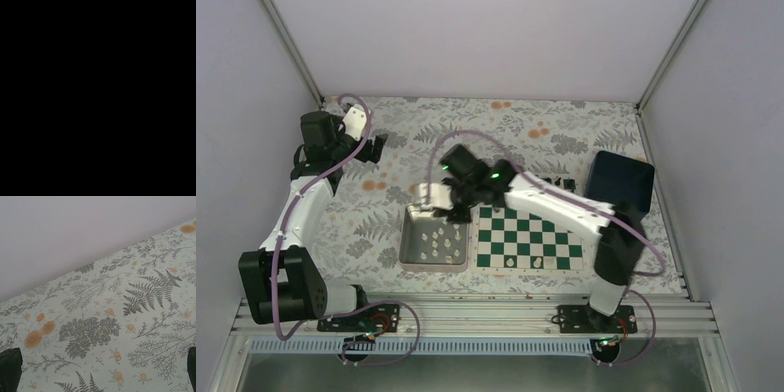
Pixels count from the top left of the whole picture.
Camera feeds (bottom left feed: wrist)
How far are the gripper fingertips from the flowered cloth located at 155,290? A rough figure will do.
It's 32 centimeters.
